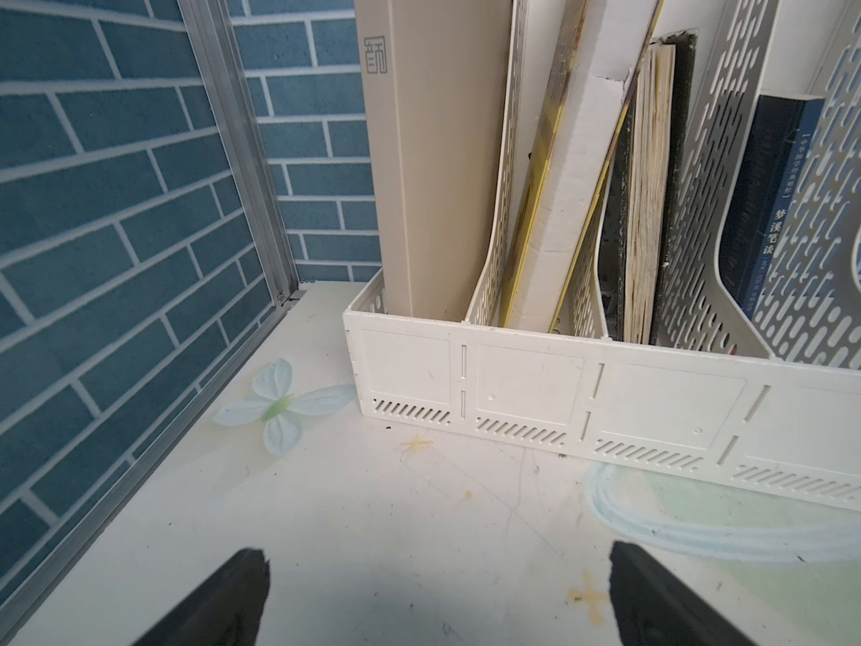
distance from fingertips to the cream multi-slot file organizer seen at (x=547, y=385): 0.152 m
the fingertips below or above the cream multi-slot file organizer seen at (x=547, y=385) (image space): below
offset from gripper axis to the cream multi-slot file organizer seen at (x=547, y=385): 0.069 m to the right / 0.038 m down
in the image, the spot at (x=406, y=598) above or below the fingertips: below
